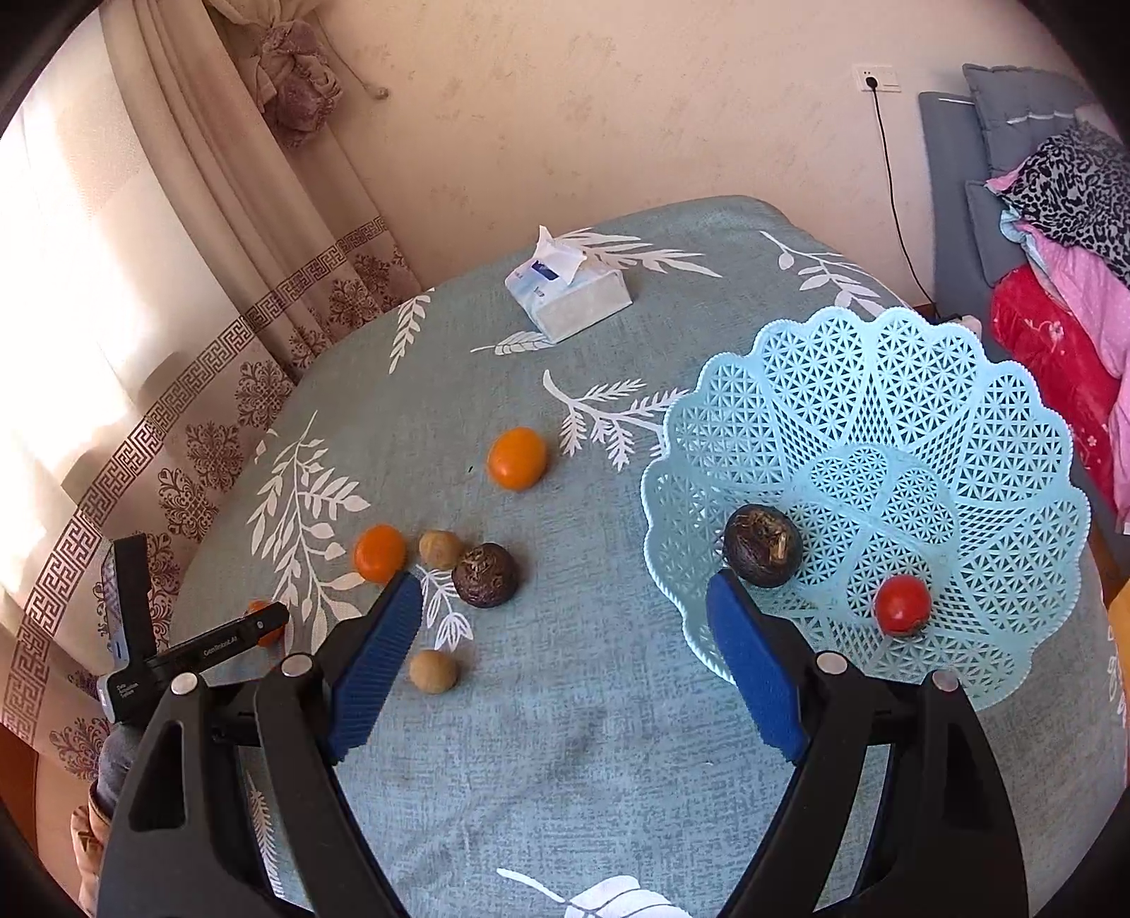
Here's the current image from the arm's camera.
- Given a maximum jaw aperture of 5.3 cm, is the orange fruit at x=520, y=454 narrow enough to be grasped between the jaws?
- yep
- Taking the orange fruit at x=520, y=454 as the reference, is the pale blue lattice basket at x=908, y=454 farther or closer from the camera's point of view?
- closer
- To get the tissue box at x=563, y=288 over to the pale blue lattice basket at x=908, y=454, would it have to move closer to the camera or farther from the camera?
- closer
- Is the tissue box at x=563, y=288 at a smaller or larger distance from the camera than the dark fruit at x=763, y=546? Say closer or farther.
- farther
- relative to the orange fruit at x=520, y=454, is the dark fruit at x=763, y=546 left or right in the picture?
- right
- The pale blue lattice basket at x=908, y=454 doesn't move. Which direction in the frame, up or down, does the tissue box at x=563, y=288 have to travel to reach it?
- down
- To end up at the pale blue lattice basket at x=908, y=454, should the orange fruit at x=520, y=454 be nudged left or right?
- right
